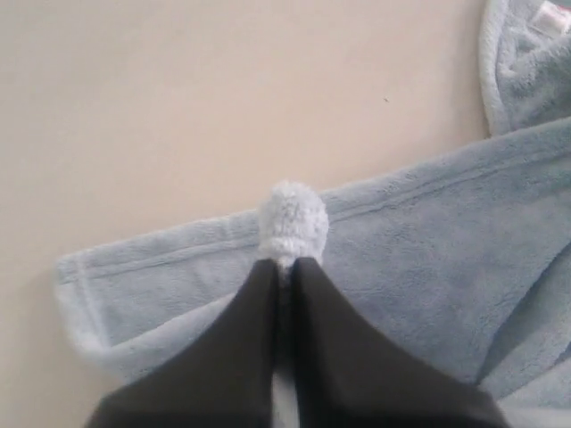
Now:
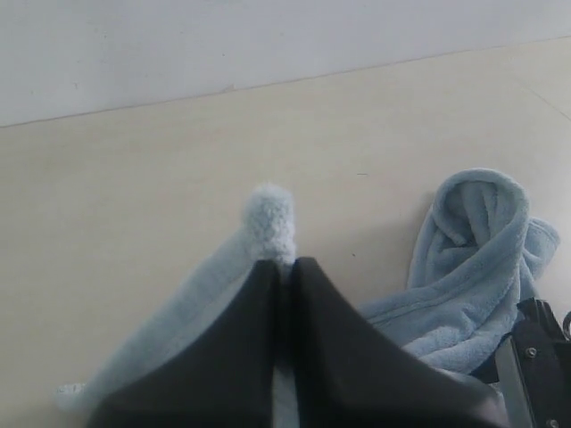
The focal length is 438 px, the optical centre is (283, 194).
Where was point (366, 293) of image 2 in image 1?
[413, 149]
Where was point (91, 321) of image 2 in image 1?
[27, 263]
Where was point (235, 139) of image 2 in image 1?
out of view
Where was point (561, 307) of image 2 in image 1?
out of view
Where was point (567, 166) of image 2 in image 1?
out of view
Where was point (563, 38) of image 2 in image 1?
out of view
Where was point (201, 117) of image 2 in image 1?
out of view
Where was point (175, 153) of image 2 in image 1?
out of view
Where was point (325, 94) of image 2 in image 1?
out of view
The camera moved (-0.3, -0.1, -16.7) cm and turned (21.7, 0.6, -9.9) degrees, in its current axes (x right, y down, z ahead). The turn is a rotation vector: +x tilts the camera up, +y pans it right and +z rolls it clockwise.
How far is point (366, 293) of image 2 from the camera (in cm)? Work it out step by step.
In image 1: (413, 149)
Lens distortion: small
Corrected for the turn = (413, 149) rotated by (-21.7, -0.6, 9.9) degrees = (405, 341)
Parallax in y = 341 - 293 = 48 px
Pixels from centre = 341 - 194 = 147 px
Depth = (focal length * move down - pixels from centre * move ahead) / parallax = (438 * (-0.1) - 147 * (-16.7)) / 48 = (-43.8 - (-2454.9)) / 48 = 2411.1 / 48 = 50.2 cm
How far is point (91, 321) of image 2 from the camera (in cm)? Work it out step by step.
In image 1: (27, 263)
Lens distortion: small
Corrected for the turn = (27, 263) rotated by (-21.7, -0.6, 9.9) degrees = (-36, 398)
Parallax in x = -36 - 91 = -127 px
Pixels from centre = -36 - 283 = -319 px
Depth = (focal length * move right - pixels from centre * move ahead) / parallax = (438 * (-0.3) - (-319) * (-16.7)) / (-127) = (-131.4 - 5327.3) / (-127) = -5458.7 / (-127) = 43.0 cm
